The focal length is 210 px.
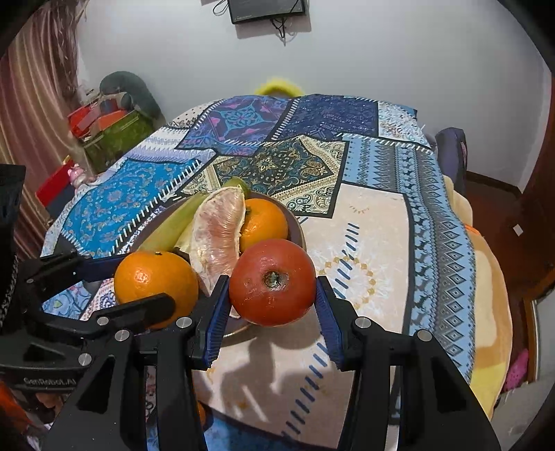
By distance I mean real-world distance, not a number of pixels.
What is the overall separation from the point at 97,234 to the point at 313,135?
1.356ft

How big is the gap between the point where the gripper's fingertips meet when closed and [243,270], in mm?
33

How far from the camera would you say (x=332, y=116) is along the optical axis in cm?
37.5

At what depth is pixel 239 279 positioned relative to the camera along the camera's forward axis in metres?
0.103

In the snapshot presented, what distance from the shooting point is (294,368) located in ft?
0.461

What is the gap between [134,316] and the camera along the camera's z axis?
3.68 inches

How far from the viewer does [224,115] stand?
0.452m

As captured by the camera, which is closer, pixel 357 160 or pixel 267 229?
pixel 267 229

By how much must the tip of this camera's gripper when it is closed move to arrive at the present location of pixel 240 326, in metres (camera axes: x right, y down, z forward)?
(-0.024, 0.037, 0.022)

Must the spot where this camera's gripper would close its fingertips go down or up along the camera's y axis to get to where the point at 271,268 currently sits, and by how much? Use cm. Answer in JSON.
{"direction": "up", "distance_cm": 1.8}

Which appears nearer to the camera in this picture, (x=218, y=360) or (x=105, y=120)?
(x=218, y=360)

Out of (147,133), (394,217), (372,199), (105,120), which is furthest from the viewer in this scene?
(147,133)

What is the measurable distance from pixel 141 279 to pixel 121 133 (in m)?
1.519

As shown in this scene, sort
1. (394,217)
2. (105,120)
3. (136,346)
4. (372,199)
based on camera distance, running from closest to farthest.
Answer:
(136,346)
(394,217)
(372,199)
(105,120)

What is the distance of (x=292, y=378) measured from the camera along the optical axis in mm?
135

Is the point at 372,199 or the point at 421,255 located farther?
the point at 372,199

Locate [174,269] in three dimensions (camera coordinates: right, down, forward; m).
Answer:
(-0.066, 0.027, 0.135)

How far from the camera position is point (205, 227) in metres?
0.175

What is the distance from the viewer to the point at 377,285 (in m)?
0.172

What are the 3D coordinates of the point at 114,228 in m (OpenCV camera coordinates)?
(-0.254, -0.002, 0.280)

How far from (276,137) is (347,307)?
0.377 m

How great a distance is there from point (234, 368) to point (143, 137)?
5.465 feet

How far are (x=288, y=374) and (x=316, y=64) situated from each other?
1286 millimetres

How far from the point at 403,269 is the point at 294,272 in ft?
0.450

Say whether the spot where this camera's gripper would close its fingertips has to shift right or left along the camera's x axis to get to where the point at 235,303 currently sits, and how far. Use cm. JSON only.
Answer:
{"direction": "left", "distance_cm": 1.9}

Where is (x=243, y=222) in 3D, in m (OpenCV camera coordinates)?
(-0.023, -0.006, 0.175)

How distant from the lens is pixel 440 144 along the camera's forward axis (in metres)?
0.868
